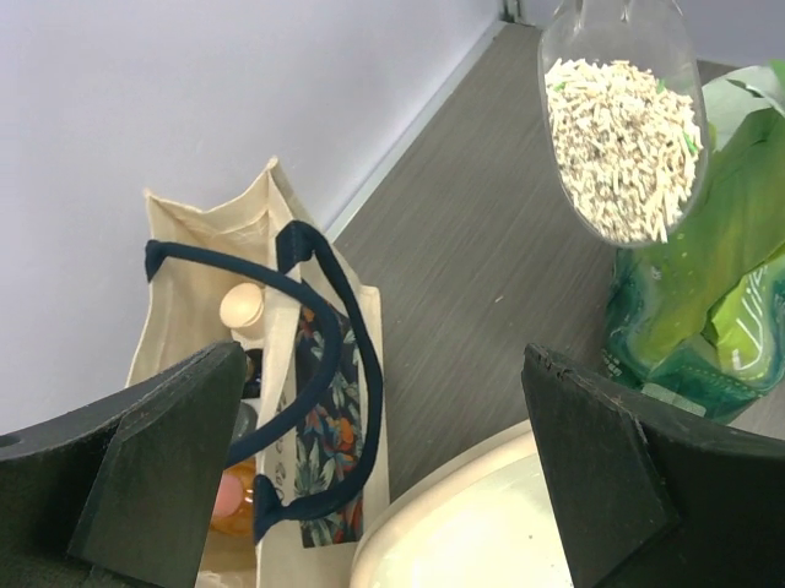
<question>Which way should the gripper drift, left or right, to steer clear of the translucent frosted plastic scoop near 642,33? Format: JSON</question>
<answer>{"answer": "left"}</answer>
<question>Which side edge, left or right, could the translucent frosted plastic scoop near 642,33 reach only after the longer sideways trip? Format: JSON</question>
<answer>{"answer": "left"}</answer>
